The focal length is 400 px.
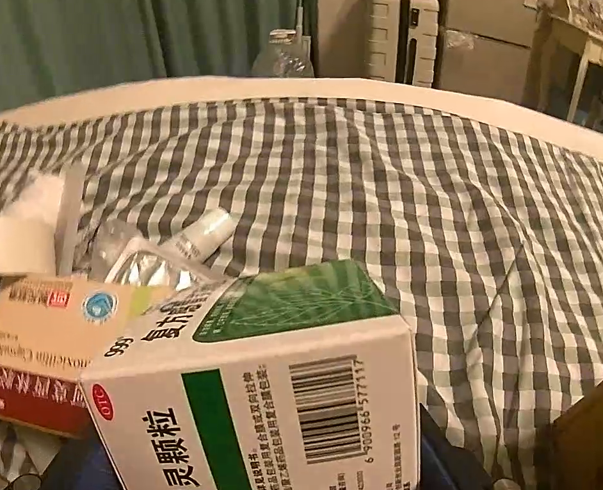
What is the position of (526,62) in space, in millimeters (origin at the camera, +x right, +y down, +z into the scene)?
(982, -823, 1388)

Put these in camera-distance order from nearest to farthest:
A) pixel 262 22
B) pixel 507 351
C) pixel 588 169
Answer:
pixel 507 351
pixel 588 169
pixel 262 22

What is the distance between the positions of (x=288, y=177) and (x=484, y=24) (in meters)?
1.527

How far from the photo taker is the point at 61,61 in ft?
3.991

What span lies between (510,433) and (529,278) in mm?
104

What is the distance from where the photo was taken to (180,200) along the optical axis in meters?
0.283

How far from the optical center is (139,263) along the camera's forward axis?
0.689 feet

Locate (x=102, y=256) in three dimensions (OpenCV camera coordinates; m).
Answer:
(-0.118, 0.004, 0.214)

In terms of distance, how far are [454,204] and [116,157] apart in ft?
0.964

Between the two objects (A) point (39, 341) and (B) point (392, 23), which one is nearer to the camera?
(A) point (39, 341)

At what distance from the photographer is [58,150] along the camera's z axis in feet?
1.182

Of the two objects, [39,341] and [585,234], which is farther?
[585,234]

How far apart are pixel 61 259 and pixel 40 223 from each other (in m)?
0.034

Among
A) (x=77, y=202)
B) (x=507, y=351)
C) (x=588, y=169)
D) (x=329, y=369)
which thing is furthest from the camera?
(x=588, y=169)

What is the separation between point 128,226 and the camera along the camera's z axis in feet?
0.835

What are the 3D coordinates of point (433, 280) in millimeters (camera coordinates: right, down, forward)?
(80, 20, 229)

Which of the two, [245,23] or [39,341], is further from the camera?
[245,23]

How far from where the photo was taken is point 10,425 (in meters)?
0.160

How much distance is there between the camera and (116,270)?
21.0 cm

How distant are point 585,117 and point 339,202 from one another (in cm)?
169.6

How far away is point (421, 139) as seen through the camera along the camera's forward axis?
1.089 feet

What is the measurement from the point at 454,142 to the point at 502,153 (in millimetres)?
46

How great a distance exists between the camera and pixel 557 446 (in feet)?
0.477
